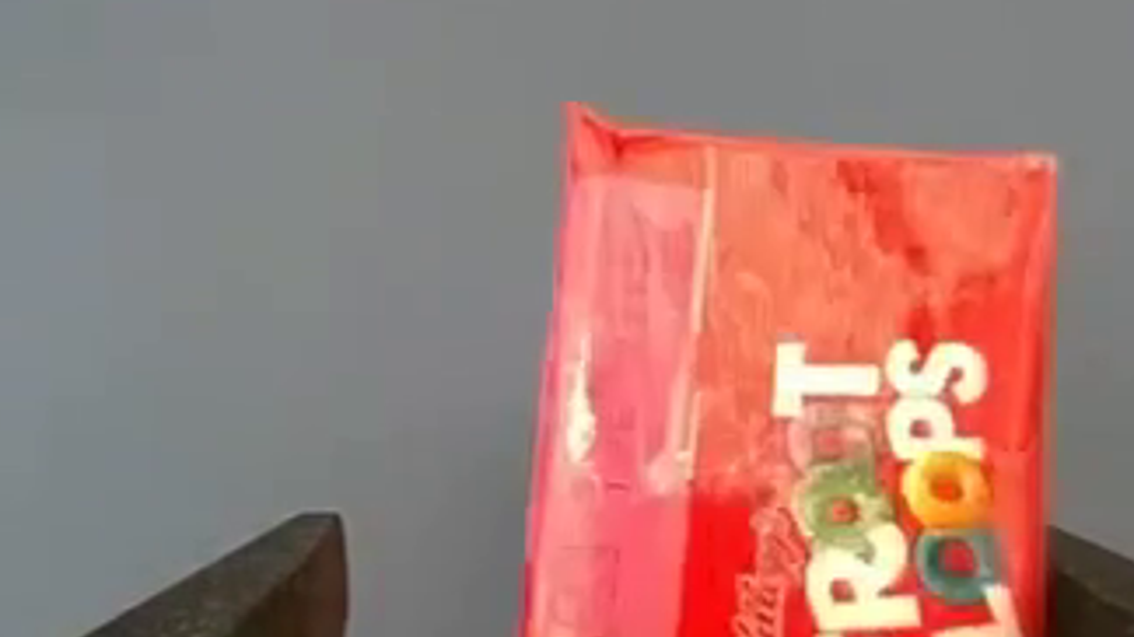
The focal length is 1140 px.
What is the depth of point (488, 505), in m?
0.23
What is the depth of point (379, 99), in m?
0.24
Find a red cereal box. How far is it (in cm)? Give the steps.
Location: (782, 593)
Endpoints: (531, 529), (1041, 558)
Apparent size = √((1041 − 531)² + (558 − 529)²) = 511 px
Actual size ≈ 4.2 cm
Depth = focal length × actual size / apparent size = 1140 × 4.2 / 511 = 9.4 cm
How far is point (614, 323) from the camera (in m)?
0.10
